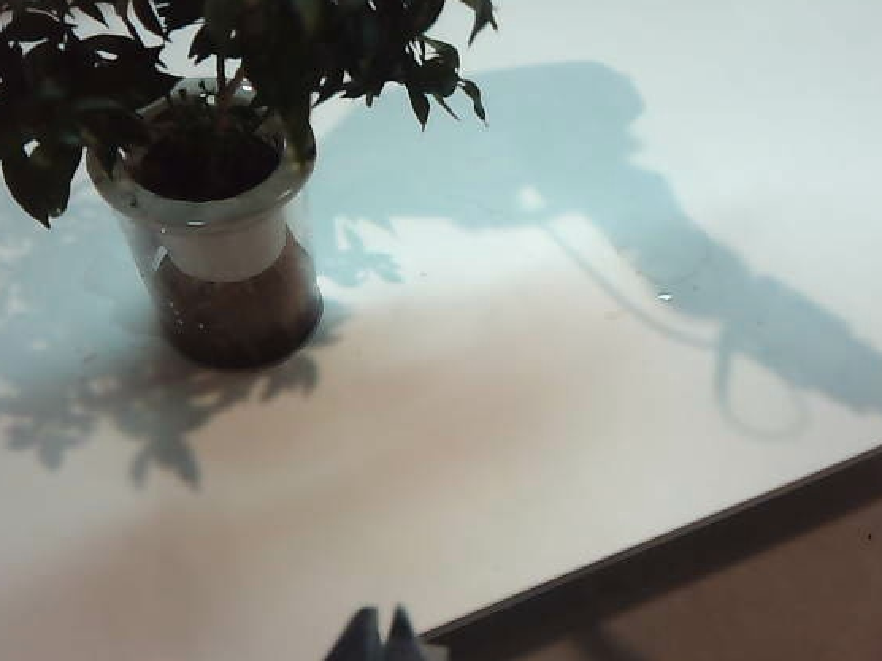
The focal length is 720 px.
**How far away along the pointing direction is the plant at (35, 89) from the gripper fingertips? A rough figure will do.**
19 cm

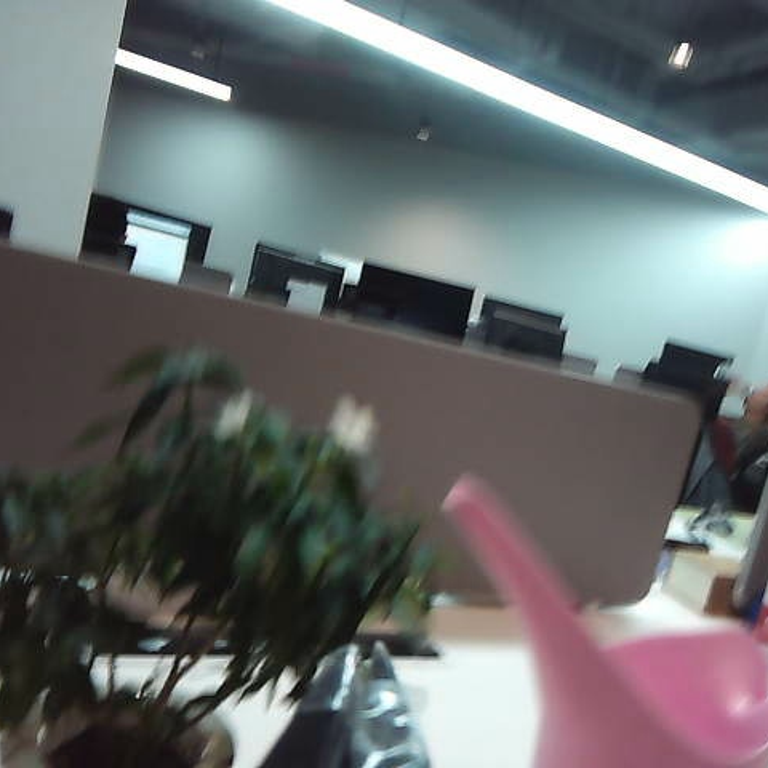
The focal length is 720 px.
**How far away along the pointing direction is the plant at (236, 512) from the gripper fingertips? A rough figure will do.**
14 cm

